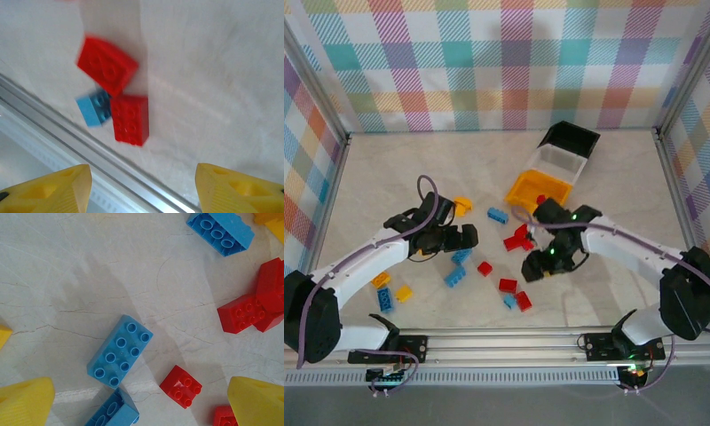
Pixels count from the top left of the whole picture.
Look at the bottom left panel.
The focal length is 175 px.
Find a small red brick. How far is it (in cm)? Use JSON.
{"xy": [181, 386], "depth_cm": 18.1}
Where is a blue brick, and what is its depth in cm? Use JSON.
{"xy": [121, 356], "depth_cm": 16.0}
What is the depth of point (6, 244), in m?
0.141
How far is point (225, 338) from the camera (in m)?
0.220
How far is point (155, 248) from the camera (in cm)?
18.0
